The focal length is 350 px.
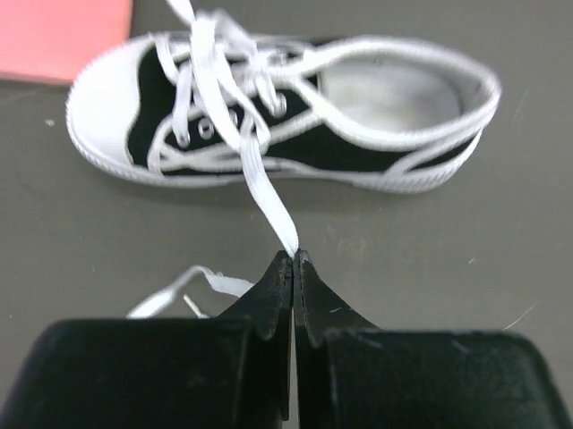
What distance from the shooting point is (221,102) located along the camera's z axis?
157 mm

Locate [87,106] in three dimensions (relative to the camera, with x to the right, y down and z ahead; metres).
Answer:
(-0.120, -0.064, 0.204)

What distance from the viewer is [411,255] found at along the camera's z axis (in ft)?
0.783

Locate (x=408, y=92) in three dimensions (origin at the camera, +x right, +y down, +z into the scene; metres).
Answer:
(0.069, -0.072, 0.204)

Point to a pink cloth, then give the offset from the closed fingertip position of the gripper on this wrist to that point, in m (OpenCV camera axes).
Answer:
(54, 36), offset (-0.159, -0.139, 0.081)

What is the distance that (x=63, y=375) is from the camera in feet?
0.102

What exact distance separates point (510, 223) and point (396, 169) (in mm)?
115

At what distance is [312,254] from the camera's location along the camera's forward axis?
239mm

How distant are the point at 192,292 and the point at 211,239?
3.9 cm

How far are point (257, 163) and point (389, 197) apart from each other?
0.388 ft

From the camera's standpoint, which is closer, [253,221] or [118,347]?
[118,347]

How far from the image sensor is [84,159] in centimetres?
24.3

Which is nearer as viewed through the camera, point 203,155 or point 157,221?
point 203,155

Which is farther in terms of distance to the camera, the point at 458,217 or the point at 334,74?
the point at 458,217

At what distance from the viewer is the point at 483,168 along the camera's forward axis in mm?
239

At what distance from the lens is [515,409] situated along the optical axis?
29 millimetres

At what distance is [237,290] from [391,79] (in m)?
0.165

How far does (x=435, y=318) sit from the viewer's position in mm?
237
